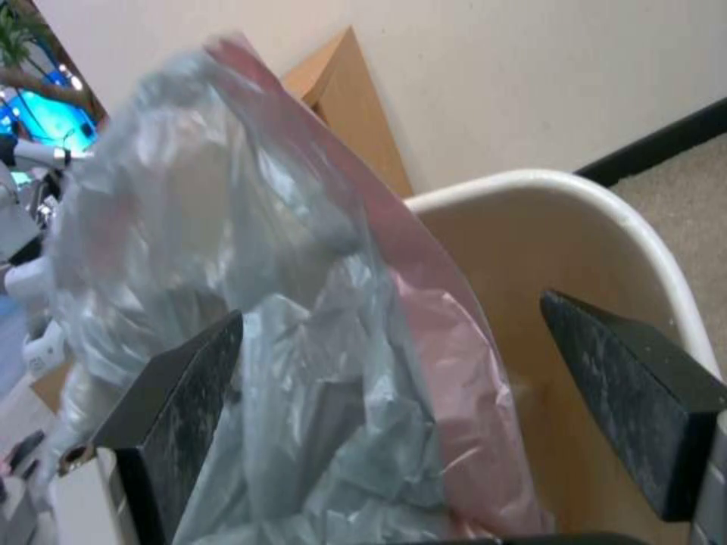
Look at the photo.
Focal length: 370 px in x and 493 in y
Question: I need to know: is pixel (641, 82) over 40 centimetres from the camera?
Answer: Yes.

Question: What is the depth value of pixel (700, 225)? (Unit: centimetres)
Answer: 60.4 centimetres.

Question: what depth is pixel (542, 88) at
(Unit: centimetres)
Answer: 68.5 centimetres.

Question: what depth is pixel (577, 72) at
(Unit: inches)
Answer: 26.3 inches.

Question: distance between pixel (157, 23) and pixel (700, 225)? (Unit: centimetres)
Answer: 99.2 centimetres.

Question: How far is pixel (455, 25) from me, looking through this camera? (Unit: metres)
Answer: 0.652 metres.

